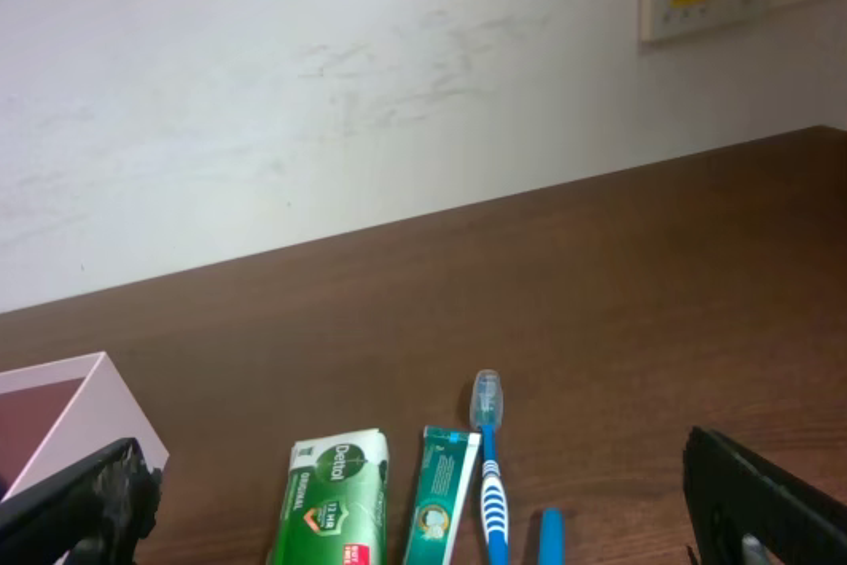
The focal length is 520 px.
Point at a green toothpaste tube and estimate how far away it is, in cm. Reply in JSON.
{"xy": [451, 446], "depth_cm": 29.9}
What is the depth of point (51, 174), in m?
0.568
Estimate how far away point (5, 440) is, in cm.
34.1
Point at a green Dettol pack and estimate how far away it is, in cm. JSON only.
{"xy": [333, 503], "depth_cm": 25.5}
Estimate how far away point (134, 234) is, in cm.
60.8
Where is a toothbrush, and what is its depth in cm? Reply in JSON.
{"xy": [486, 400], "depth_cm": 31.1}
